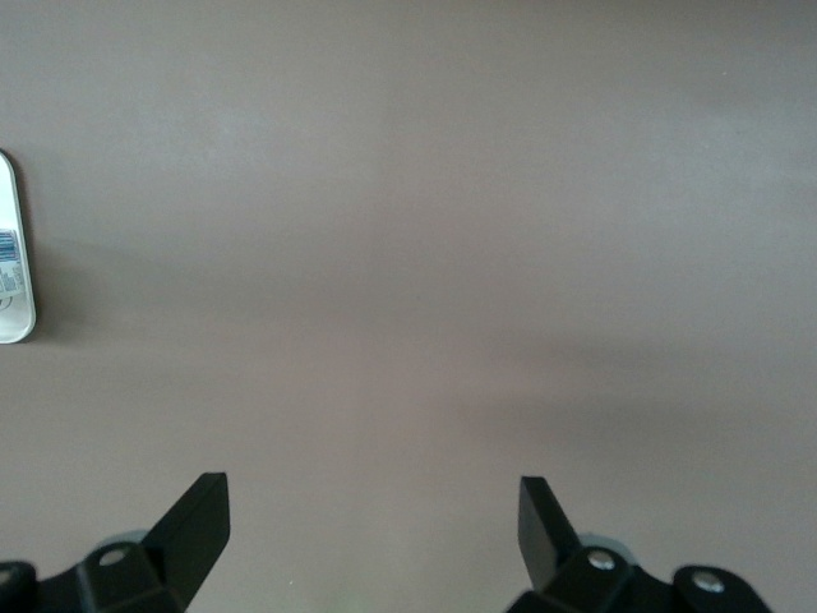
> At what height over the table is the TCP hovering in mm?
About 398 mm
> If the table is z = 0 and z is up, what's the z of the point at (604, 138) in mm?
About 0 mm
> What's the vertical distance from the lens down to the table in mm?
About 548 mm
